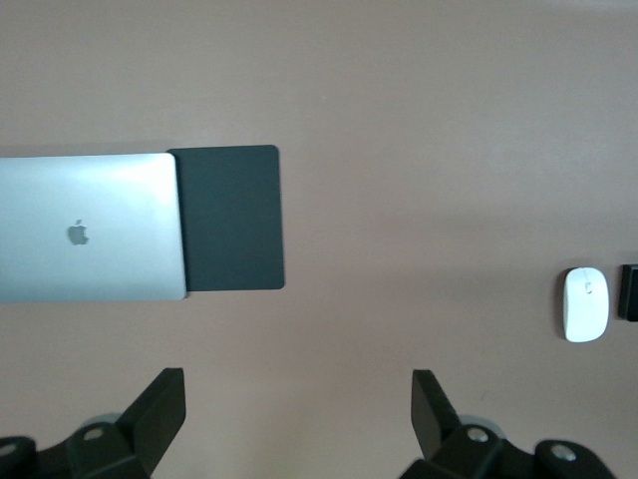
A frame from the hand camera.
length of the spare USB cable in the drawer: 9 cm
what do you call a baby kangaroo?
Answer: A baby kangaroo is called a joey.
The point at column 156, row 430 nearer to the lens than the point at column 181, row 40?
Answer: yep
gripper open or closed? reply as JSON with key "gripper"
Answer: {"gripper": "open"}
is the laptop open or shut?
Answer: The laptop is shut.
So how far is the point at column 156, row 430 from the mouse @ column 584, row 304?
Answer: I'd say 0.602 m.
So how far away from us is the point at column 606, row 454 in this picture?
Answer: 0.607 m.
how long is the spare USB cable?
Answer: The spare USB cable is 9 cm long.
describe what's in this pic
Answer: A view from above of a plain beige surface with a silver Apple laptop next to a dark mouse pad-like sheet on the left, a white mouse and part of a black object on the right, and two black gripper fingers at the bottom.
